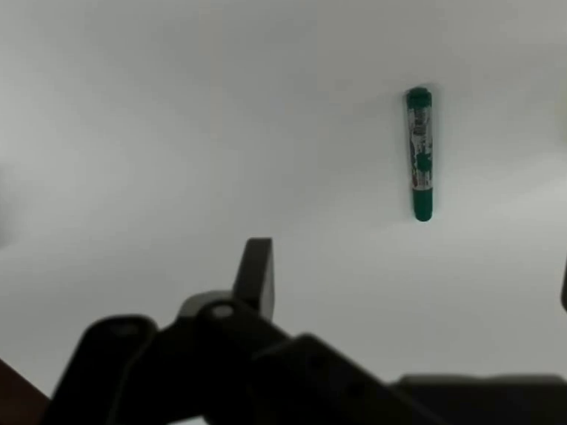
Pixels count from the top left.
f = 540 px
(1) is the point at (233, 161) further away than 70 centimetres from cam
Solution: Nope
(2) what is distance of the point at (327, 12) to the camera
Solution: 40.0 centimetres
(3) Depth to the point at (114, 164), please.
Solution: 45.8 centimetres
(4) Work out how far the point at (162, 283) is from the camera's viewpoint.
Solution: 51.7 centimetres
